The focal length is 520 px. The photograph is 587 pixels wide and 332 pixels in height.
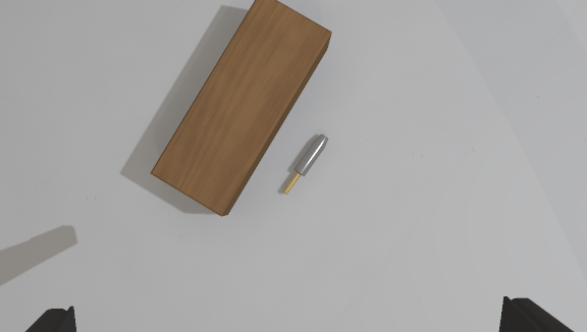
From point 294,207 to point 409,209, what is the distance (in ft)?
0.272

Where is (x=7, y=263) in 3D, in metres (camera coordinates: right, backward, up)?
(-0.211, -0.370, -0.072)

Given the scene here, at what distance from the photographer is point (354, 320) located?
37.1cm

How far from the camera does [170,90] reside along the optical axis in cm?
38.0

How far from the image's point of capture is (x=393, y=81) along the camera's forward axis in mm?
383

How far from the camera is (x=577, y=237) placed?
1.238 feet

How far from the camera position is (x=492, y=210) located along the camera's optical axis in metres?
0.378

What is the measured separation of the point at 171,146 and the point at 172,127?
4.6 cm

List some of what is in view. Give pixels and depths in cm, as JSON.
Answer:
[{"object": "block", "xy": [243, 104], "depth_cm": 33.9}, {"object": "plug", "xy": [307, 160], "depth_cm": 36.9}]

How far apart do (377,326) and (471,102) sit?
17.5 centimetres

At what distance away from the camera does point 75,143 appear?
1.237 ft

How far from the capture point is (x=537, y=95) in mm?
384

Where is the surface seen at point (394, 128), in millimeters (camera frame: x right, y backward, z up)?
(73, -380, 27)

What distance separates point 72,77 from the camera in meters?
0.380
